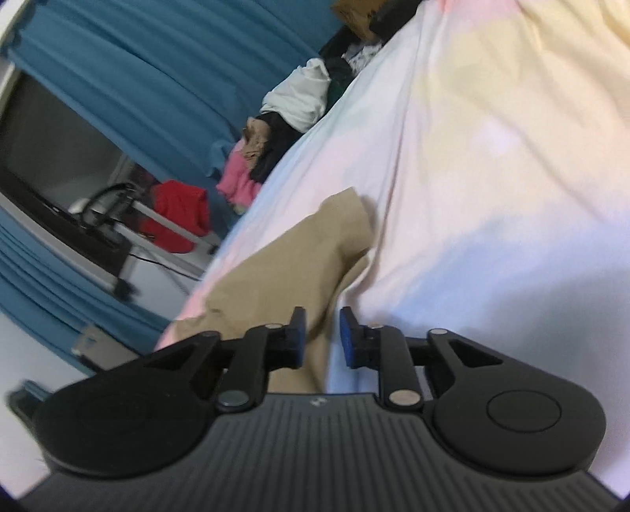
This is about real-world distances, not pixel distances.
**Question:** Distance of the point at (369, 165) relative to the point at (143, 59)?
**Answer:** I get 154 centimeters.

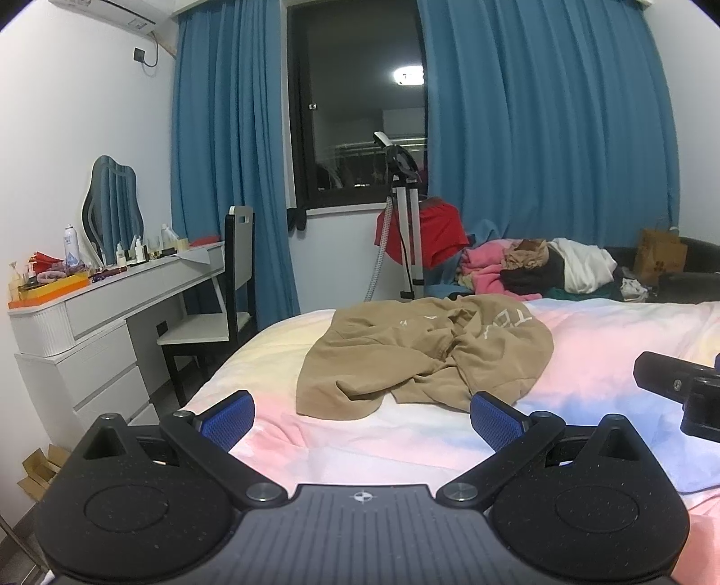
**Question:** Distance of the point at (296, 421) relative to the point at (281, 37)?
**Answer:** I get 194 centimeters.

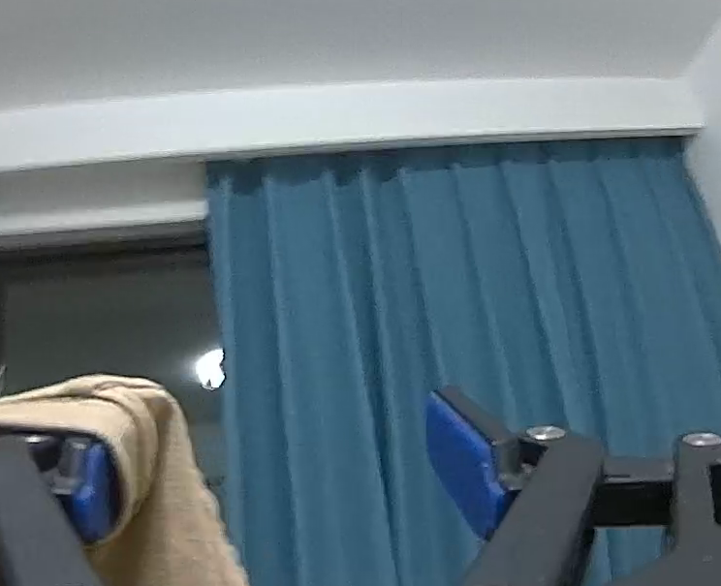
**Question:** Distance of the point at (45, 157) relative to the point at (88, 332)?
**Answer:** I get 55 centimeters.

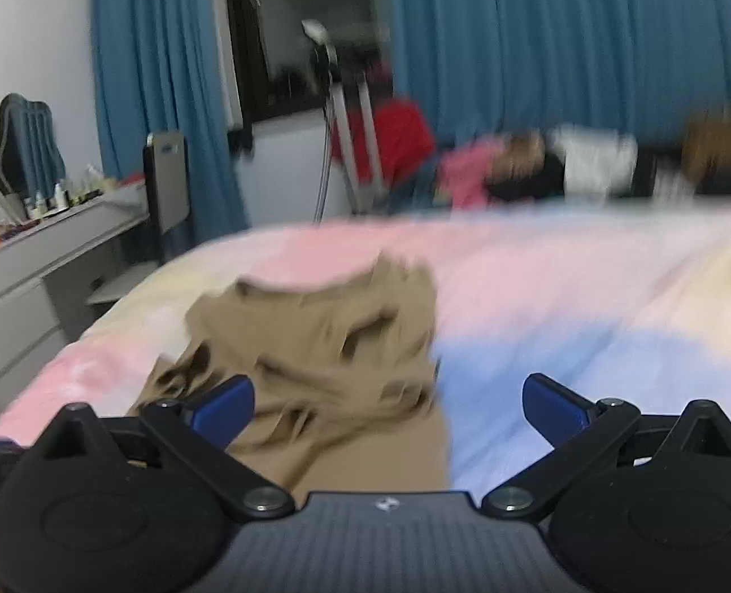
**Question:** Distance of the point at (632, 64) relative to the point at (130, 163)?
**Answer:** I get 229 centimeters.

